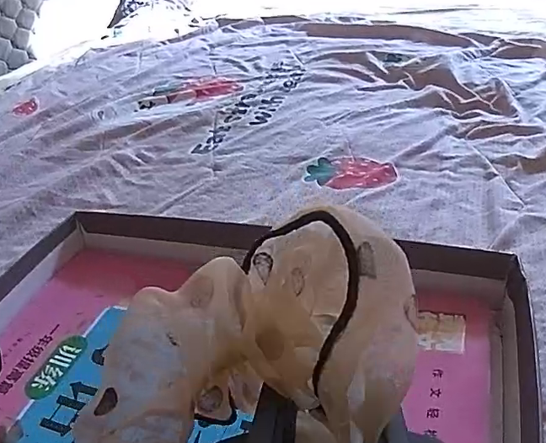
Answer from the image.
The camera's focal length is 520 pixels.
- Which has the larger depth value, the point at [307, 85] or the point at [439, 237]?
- the point at [307, 85]
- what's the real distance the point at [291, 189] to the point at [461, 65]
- 363 millimeters
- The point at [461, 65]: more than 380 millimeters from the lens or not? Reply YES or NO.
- YES
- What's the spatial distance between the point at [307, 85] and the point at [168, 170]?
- 226 millimeters
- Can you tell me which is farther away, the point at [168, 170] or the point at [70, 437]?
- the point at [168, 170]
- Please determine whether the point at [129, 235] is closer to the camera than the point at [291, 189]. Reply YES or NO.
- YES
